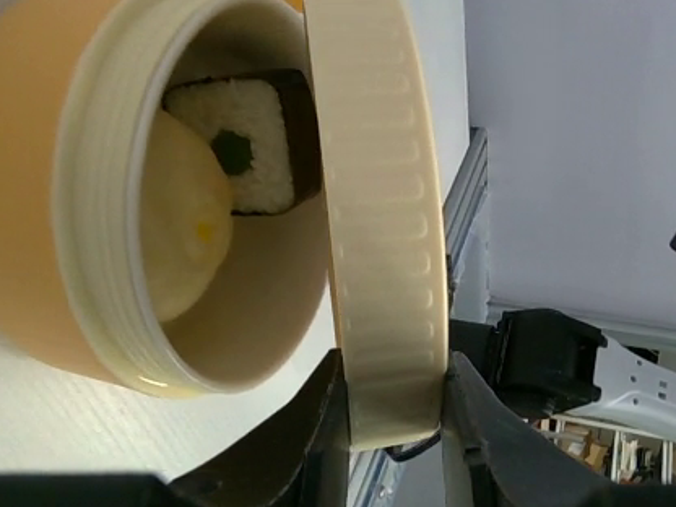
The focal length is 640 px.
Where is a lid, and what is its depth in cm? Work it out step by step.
Position in the image: (390, 293)
Edges: (329, 216), (441, 206)
Apparent span = sqrt((441 - 329)^2 + (216 - 206)^2) = 112 px
Physical span ≈ 2.1 cm
Distance = focal length * physical span / apparent span = 640 * 2.1 / 112 = 12.0 cm
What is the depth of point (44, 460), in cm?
18.5
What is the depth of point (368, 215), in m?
0.115
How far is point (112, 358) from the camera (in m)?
0.148
